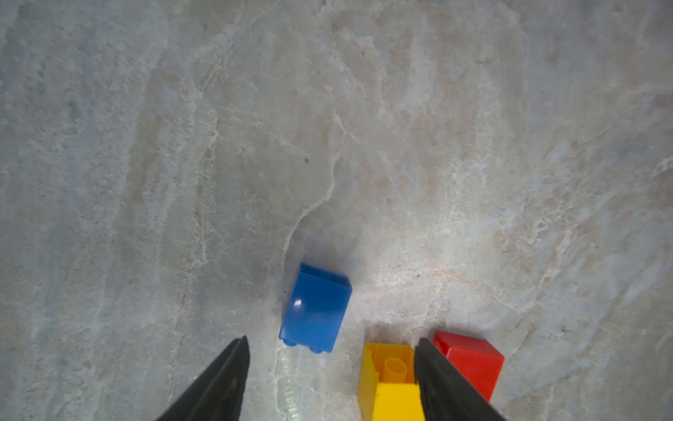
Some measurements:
If things can only be pushed rightward in the camera's view, which of the red lego at x=470, y=360 or the blue lego at x=314, y=309 should be pushed to widen the gap between them?
Answer: the red lego
Looking from the camera, on which side of the blue lego at x=314, y=309 would you fail to find the red lego at x=470, y=360, right or left?
Answer: left
